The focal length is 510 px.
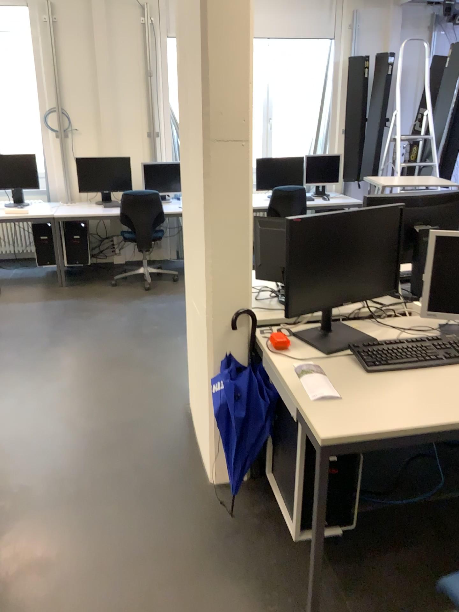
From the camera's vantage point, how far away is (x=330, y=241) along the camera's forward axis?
73.7 inches

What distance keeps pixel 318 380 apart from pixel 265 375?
378 millimetres

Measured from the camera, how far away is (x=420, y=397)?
160 cm

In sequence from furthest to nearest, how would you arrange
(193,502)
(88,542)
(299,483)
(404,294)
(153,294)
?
1. (153,294)
2. (404,294)
3. (193,502)
4. (88,542)
5. (299,483)

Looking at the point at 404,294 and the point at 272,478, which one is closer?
the point at 272,478

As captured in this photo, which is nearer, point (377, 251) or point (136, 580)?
point (136, 580)

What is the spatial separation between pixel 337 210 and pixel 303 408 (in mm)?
745

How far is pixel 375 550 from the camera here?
1.95 m

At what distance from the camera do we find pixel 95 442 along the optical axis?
2611mm

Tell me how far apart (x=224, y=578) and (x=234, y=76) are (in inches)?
70.0

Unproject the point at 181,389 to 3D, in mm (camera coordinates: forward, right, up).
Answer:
(3119, -286, -552)

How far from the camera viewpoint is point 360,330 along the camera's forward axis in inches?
81.2

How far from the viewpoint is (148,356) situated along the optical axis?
3.56m

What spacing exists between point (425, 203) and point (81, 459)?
2098 mm

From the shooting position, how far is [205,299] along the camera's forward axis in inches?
81.2

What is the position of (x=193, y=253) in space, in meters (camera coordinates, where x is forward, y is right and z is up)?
(2.02, -0.14, 0.18)

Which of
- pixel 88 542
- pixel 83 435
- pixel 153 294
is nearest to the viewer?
pixel 88 542

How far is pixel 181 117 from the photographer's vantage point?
1.85 meters

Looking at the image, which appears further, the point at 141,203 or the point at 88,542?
the point at 141,203

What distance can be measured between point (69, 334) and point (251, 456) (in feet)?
7.54

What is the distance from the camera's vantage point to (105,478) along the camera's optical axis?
2.35 metres

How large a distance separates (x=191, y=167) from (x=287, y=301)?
2.00 feet

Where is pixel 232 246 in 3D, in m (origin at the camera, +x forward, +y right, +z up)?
(1.98, 0.01, 0.21)
